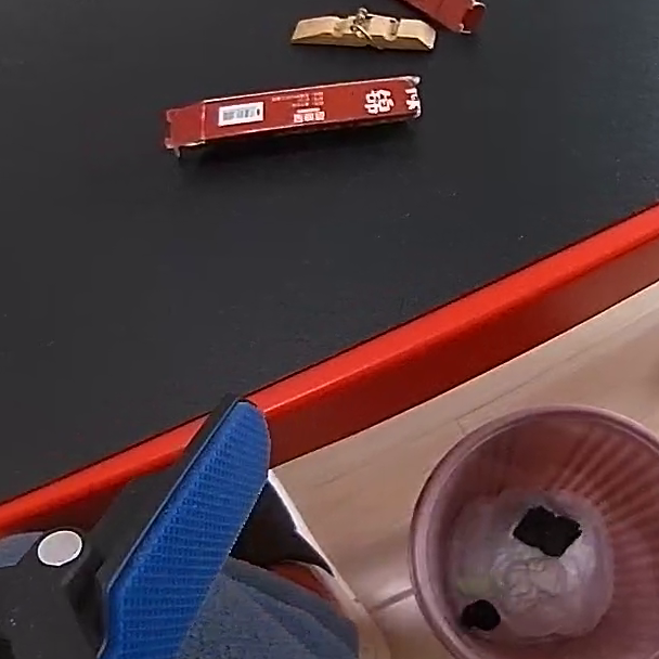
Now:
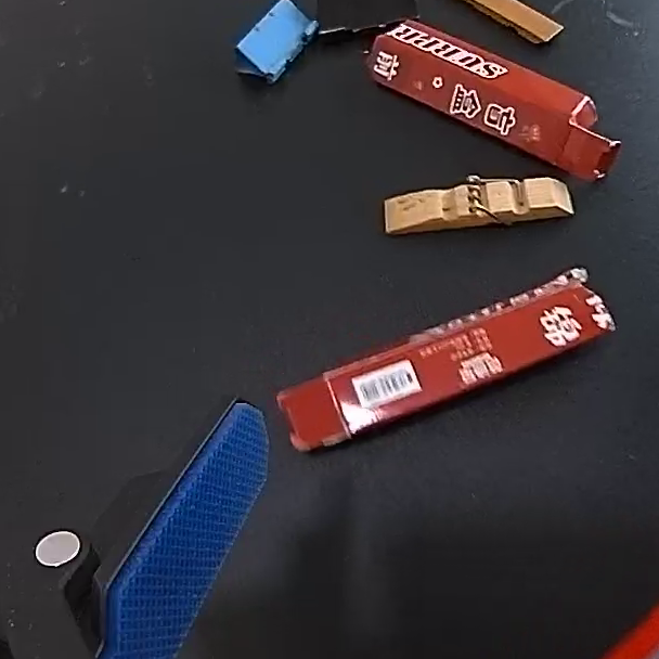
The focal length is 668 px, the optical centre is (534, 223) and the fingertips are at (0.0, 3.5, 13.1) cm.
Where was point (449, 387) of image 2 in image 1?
[283, 123]
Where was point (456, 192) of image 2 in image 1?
[348, 19]
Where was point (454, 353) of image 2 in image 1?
[295, 103]
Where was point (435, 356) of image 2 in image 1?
[281, 102]
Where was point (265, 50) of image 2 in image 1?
out of view
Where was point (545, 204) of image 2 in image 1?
[409, 35]
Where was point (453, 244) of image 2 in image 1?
[336, 55]
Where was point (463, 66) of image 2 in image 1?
out of view
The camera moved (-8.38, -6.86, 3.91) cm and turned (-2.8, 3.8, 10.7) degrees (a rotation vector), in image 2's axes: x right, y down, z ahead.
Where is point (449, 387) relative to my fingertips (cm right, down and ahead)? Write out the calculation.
Same point in image 1: (283, 123)
Lens distortion: significant, but it mostly cancels in the depth
Without the rotation = (283, 123) rotated by (2.8, -3.8, -10.7) degrees = (211, 141)
Shift in y = 141 − 387 = -246 px
Pixels from centre = 141 − 223 = -82 px
Depth = (focal length × move down − pixels from centre × move ahead) ÷ shift = (668 × (-6.86) − (-82) × 3.91) ÷ (-246) = (-4582.48 − (-320.62)) ÷ (-246) = -4261.86 ÷ (-246) = 17.3 cm
Right of the camera = (x − centre x) × depth ÷ focal length = (449 − 534) × 17.3 ÷ 668 = -2.2 cm
Down from the camera = (y − centre y) × depth ÷ focal length = (387 − 223) × 17.3 ÷ 668 = 4.2 cm
Offset = (right, down, depth) − fingertips = (-2.2, 4.2, 17.3) − (0.0, 3.5, 13.1) = (-2.2, 0.7, 4.2) cm
If I closed now, would that point be between the fingertips? no
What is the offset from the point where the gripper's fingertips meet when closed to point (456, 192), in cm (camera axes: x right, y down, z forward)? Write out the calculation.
Same point in image 1: (348, 19)
Lens distortion: too large to triangulate
Depth by eye ≈ 20.7 cm
Right of the camera = (x − centre x) × depth ÷ focal length = (456 − 534) × 20.7 ÷ 668 = -2.4 cm
Down from the camera = (y − centre y) × depth ÷ focal length = (192 − 223) × 20.7 ÷ 668 = -1.0 cm
Offset = (right, down, depth) − fingertips = (-2.4, -1.0, 20.7) − (0.0, 3.5, 13.1) = (-2.4, -4.5, 7.6) cm
If I closed now, would that point be between the fingertips? no
